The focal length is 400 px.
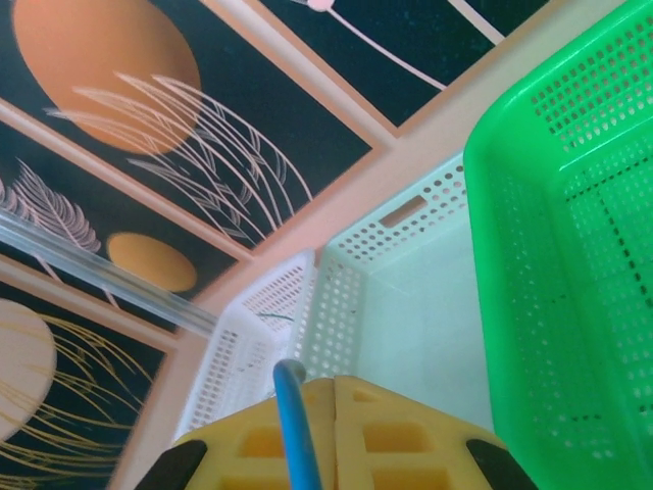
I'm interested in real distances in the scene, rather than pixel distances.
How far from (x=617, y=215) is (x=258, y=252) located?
53.7 cm

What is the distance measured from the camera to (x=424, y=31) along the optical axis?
1.376 feet

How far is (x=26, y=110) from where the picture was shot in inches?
22.15

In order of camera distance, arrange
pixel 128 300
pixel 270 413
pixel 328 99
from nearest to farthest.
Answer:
pixel 270 413 → pixel 328 99 → pixel 128 300

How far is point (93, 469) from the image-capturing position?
2.208 feet

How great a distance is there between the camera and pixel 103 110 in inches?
21.48

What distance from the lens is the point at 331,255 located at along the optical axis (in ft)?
1.83

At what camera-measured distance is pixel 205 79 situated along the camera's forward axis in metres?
0.49

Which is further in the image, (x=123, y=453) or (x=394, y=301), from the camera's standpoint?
(x=123, y=453)

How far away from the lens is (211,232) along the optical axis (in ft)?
2.31

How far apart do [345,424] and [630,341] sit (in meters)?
0.30

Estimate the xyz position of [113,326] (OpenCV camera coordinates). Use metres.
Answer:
(-0.423, 0.153, 0.797)

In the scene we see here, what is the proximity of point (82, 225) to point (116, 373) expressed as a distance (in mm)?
286

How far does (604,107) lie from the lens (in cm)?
36.1

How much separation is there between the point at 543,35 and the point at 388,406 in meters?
0.47

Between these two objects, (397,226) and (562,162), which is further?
(397,226)

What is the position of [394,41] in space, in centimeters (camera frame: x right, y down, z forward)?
(7.3, -22.4, 43.1)
